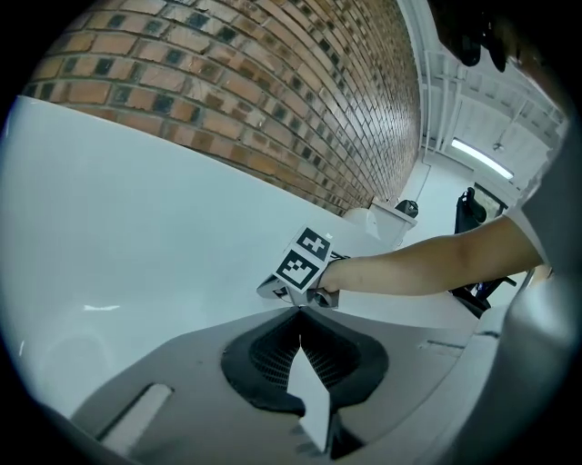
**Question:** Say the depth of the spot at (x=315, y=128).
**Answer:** 45.2 cm.

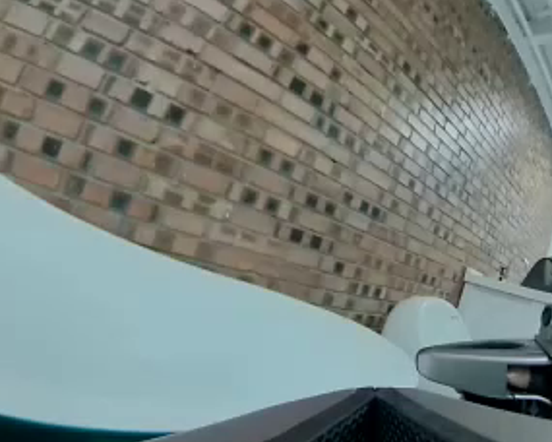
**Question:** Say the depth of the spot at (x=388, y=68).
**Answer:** 96.5 cm.

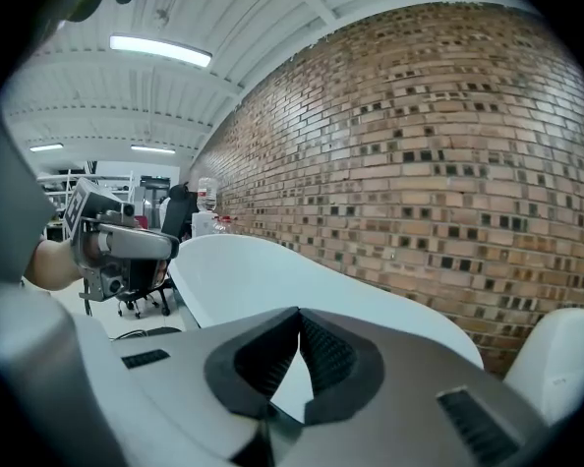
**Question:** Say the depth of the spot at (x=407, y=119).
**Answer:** 44.8 cm.

